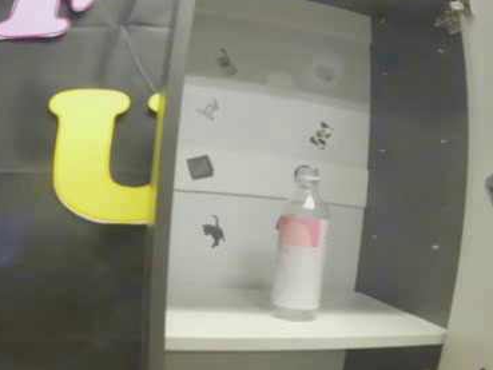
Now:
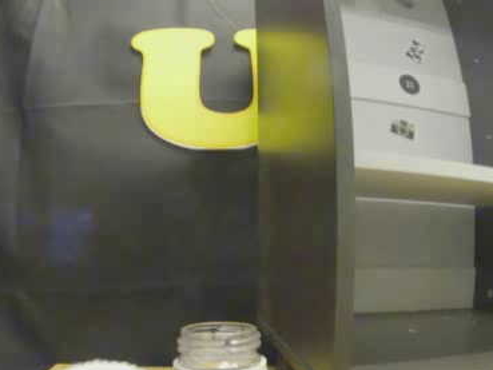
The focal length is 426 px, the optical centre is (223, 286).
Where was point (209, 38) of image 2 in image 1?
[124, 101]
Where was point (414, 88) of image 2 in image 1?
[311, 179]
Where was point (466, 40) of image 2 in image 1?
[381, 124]
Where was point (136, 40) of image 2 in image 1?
[54, 102]
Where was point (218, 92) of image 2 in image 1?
[126, 163]
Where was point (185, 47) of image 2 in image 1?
[99, 111]
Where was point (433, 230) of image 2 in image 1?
hidden
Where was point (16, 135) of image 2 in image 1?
out of view
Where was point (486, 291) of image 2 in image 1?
out of view
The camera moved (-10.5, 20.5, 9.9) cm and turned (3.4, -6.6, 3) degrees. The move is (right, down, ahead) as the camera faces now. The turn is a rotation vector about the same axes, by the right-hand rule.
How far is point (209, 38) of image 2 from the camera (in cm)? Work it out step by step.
Same point in image 1: (124, 101)
Lens distortion: too large to triangulate
Depth ≈ 74.9 cm
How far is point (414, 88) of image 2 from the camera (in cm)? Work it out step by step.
Same point in image 1: (311, 179)
Lens distortion: too large to triangulate
Depth ≈ 61.8 cm
